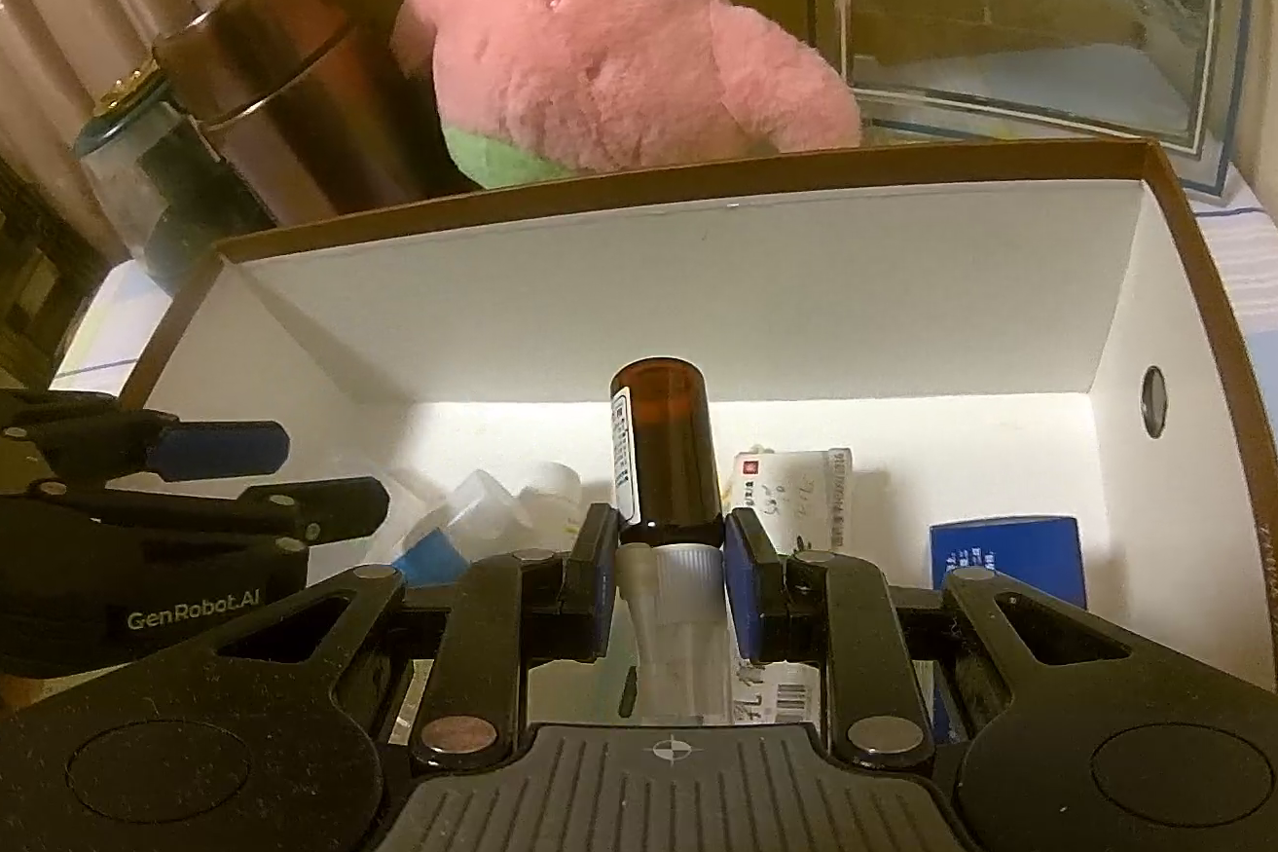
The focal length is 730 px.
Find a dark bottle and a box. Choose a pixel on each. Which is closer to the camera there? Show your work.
Dark bottle: at (664, 457), depth ≈ 14.6 cm
Box: at (962, 315), depth ≈ 22.4 cm
Comparison: 14.6 < 22.4
Closer: dark bottle
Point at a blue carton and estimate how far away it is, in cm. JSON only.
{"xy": [1032, 549], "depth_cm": 15.9}
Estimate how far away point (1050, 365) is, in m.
0.24
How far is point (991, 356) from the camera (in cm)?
23.8
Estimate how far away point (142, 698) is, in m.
0.05
